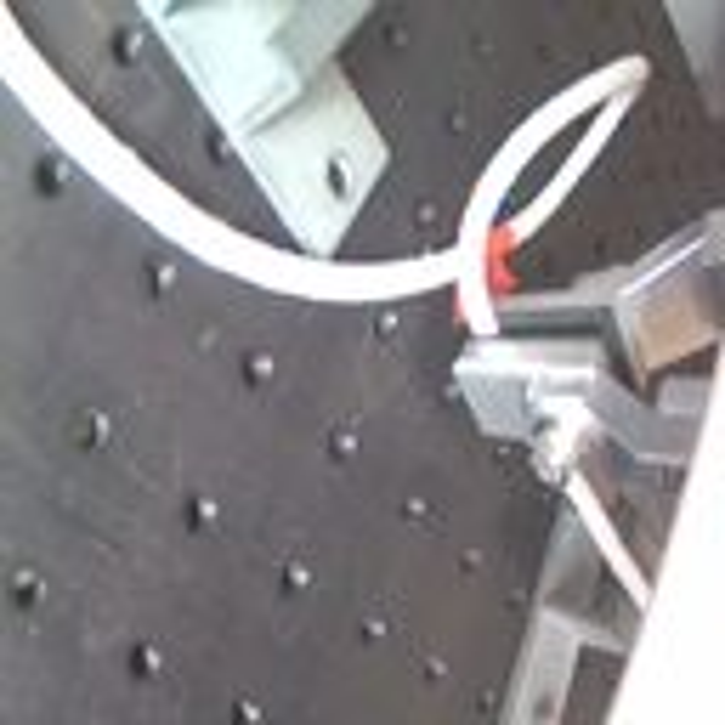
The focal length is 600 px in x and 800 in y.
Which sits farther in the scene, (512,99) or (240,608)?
(512,99)

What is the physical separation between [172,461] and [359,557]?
0.048 meters

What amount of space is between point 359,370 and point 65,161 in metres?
0.071

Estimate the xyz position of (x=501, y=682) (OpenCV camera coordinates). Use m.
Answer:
(0.042, 0.070, 0.167)

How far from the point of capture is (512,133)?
173 mm

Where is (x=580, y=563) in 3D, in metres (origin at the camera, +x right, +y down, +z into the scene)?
(0.073, 0.049, 0.186)

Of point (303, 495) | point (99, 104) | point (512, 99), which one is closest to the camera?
point (99, 104)

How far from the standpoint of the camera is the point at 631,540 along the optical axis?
163 millimetres

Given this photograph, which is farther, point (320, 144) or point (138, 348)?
point (320, 144)

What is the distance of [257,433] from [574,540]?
11.4cm

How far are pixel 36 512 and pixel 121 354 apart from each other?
0.087 ft

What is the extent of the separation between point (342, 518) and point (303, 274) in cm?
4.2

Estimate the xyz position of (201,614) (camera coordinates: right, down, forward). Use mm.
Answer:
(-31, 36, 112)

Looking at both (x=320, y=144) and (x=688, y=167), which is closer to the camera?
(x=320, y=144)

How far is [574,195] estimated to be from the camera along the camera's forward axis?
19.3 cm

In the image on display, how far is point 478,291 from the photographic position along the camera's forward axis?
137mm

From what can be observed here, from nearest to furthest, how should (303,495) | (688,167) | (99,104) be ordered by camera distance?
(99,104)
(303,495)
(688,167)

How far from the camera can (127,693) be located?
103 millimetres

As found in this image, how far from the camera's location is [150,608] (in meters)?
0.106

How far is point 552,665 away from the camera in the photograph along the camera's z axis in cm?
17.8

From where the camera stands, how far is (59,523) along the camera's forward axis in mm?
96

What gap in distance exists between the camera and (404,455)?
0.474 feet

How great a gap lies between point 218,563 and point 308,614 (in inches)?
0.94
